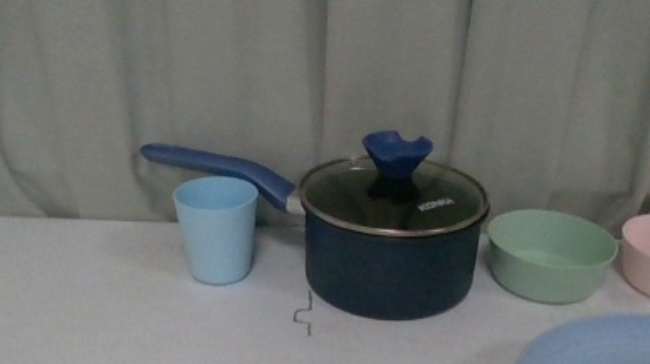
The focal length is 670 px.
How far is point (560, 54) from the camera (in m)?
0.60
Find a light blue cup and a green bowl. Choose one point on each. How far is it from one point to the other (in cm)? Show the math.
Light blue cup: at (214, 205), depth ≈ 64.1 cm
Green bowl: at (556, 247), depth ≈ 67.8 cm
Difference in the image plane ≈ 34.3 cm
Depth difference = 67.8 − 64.1 = 3.7 cm
Distance = √(difference in the image plane² + depth difference²) = √(34.3² + 3.7²) = 34.5 cm
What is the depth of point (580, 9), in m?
0.58
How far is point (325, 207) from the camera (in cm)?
57.2
